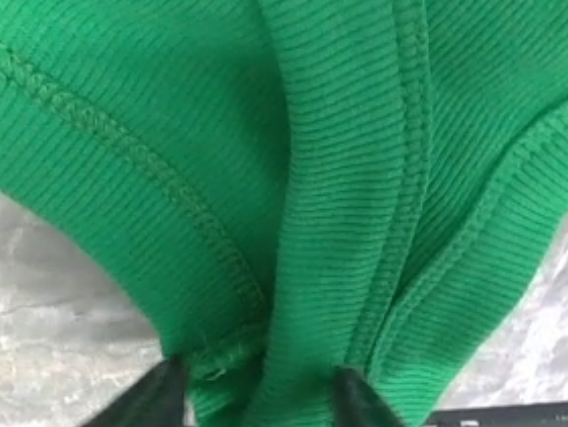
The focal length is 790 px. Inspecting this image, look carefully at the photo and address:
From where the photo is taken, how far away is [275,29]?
116 mm

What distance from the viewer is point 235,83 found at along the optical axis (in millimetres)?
126

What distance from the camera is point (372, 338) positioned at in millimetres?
144

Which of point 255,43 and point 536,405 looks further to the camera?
point 536,405

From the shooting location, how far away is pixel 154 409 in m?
0.116

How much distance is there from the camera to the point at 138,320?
156 mm

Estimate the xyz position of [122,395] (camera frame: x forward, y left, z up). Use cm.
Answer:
(12.3, 2.5, -2.9)

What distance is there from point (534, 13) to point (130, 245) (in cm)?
7.5

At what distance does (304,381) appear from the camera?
0.473 feet

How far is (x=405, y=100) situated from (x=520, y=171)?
0.029m

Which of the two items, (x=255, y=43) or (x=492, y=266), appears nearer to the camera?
(x=255, y=43)

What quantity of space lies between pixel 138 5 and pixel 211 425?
0.266 feet

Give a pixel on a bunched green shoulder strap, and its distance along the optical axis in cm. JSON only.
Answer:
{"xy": [322, 203], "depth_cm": 12.9}

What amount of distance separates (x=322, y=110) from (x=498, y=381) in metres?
0.100

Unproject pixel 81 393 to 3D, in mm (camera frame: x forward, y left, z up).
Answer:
(166, 43, -38)

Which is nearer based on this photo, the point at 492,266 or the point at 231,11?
the point at 231,11

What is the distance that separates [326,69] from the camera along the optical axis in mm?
119

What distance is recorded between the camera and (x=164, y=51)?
121mm
